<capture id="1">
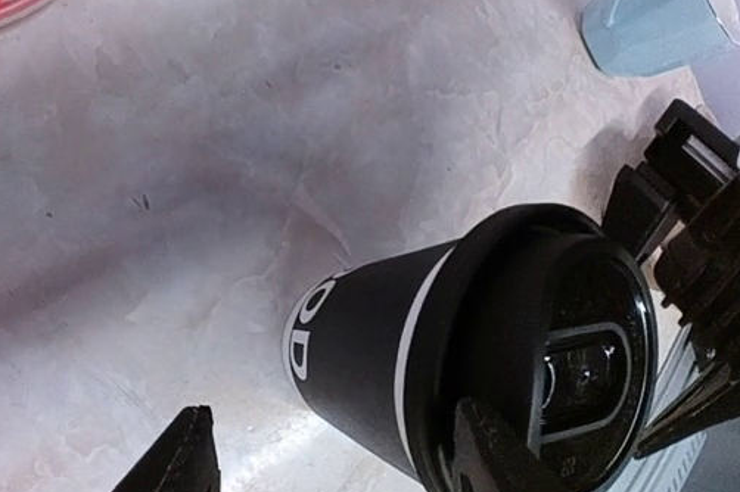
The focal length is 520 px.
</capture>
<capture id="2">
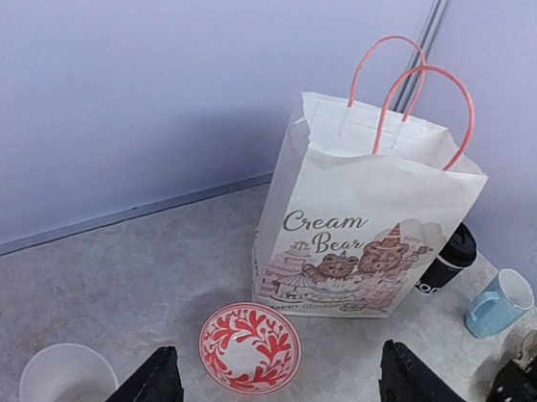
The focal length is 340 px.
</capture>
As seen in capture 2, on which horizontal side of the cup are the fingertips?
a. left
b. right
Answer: b.
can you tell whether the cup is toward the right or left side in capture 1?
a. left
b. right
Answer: b.
